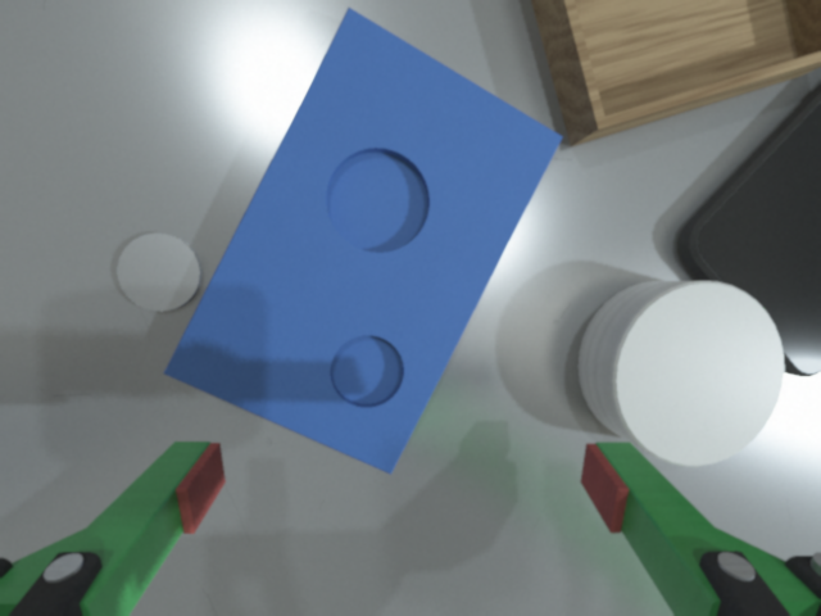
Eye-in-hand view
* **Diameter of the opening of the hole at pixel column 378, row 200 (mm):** 32
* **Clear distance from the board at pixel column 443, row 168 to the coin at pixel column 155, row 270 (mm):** 4
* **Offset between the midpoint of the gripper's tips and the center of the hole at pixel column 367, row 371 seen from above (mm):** 17
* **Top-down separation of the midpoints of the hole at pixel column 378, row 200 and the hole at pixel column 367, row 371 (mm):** 54
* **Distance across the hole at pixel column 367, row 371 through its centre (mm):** 23
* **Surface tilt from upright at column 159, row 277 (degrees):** 90
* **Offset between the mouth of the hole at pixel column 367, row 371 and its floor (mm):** 4
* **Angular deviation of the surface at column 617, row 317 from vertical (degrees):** 0
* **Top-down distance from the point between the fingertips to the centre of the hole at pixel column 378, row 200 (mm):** 69
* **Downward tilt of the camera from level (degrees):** 82
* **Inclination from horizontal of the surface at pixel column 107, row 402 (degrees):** 0
